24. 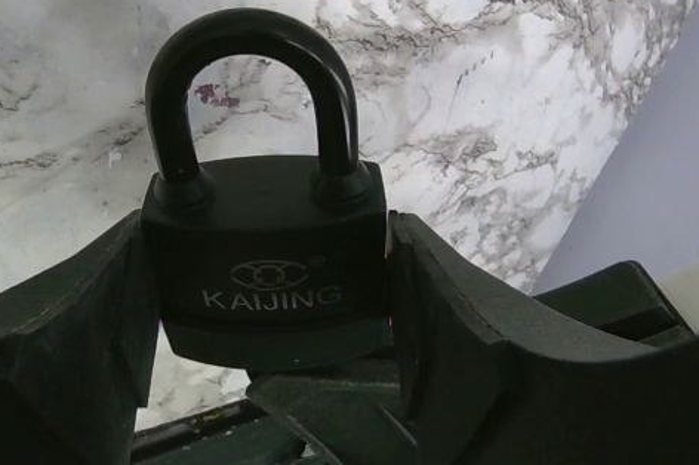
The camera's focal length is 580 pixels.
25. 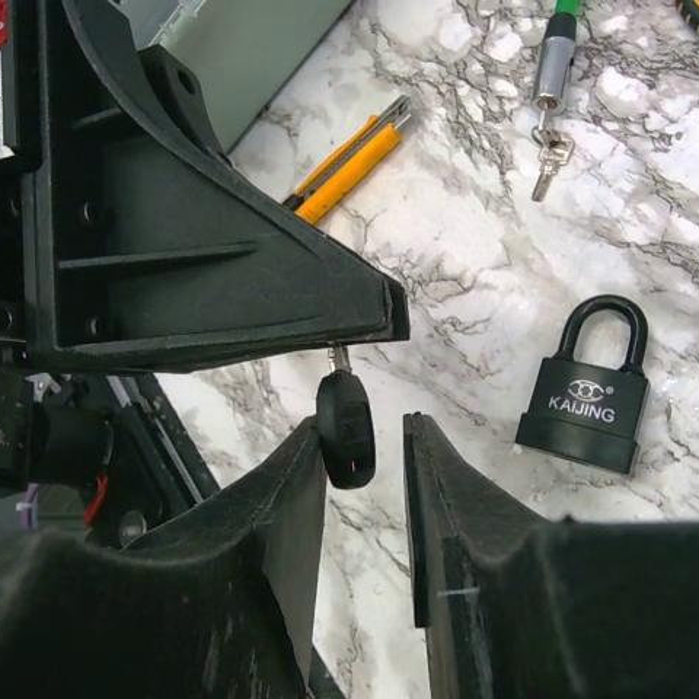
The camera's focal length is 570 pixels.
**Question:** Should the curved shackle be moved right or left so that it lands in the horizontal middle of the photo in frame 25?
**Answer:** Left

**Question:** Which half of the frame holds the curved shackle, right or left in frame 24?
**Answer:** Left

